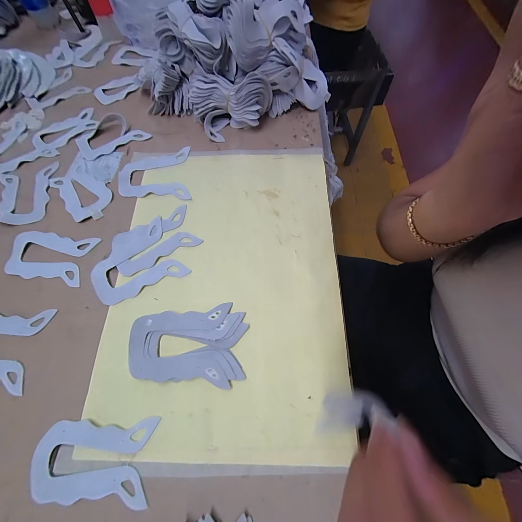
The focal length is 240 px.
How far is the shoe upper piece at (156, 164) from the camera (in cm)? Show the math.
Edge pixels: (118, 190), (188, 191)
Physical size ≈ 12.2 cm
Size in the image = √((188 − 118)² + (191 − 190)²) = 70 px
Distance from the camera = focal length × physical size / size in the image = 240 × 12.2 / 70 = 41.8 cm
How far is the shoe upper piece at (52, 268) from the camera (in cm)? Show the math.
Edge pixels: (4, 270), (100, 239)
Physical size ≈ 15.1 cm
Size in the image = √((100 − 4)² + (270 − 239)²) = 101 px
Distance from the camera = focal length × physical size / size in the image = 240 × 15.1 / 101 = 35.9 cm
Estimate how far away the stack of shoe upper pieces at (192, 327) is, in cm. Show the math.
Edge pixels: (130, 329), (247, 329)
Physical size ≈ 14.8 cm
Size in the image = 247 − 130 = 117 px
Distance from the camera = focal length × physical size / size in the image = 240 × 14.8 / 117 = 30.4 cm
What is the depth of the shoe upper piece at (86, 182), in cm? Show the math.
Edge pixels: (70, 165), (103, 215)
Physical size ≈ 10.1 cm
Size in the image = √((103 − 70)² + (215 − 165)²) = 60 px
Distance from the camera = focal length × physical size / size in the image = 240 × 10.1 / 60 = 40.4 cm
